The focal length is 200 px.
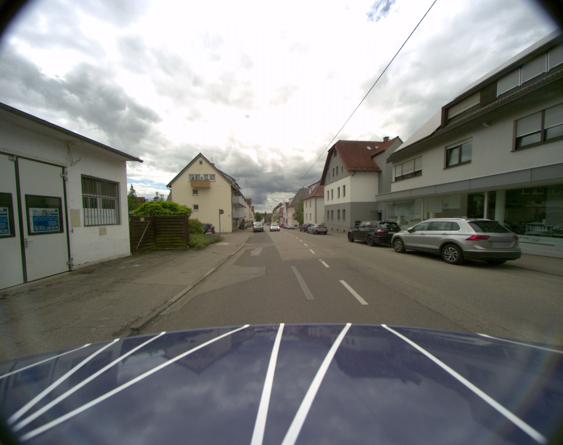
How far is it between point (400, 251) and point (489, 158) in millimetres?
6769

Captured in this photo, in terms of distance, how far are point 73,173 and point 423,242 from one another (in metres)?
12.9

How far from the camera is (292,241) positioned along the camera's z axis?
1659 centimetres

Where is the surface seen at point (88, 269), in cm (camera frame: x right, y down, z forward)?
(-675, 154, 686)

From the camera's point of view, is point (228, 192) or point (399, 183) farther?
point (228, 192)

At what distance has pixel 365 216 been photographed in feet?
82.0

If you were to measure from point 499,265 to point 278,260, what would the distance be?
7.88m

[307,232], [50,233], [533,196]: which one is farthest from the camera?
[307,232]

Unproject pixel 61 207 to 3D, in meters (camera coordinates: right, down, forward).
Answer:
(-6.63, -0.51, 5.93)

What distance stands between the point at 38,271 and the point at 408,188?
2022cm

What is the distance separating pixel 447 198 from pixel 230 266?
1388 centimetres

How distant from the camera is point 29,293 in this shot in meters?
4.88

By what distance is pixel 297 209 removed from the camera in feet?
186

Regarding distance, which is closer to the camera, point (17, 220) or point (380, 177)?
point (17, 220)

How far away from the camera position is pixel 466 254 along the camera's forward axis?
6419mm

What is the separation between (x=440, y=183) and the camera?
42.3 ft

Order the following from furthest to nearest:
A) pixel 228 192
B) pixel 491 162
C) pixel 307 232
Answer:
pixel 228 192
pixel 307 232
pixel 491 162

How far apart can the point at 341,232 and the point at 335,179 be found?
8.33m

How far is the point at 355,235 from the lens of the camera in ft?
47.1

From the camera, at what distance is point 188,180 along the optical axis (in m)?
34.3

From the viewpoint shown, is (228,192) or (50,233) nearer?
(50,233)

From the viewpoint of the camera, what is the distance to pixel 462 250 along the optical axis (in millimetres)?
6613

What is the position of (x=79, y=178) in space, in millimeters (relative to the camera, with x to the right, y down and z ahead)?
(-6881, -1554, 6700)
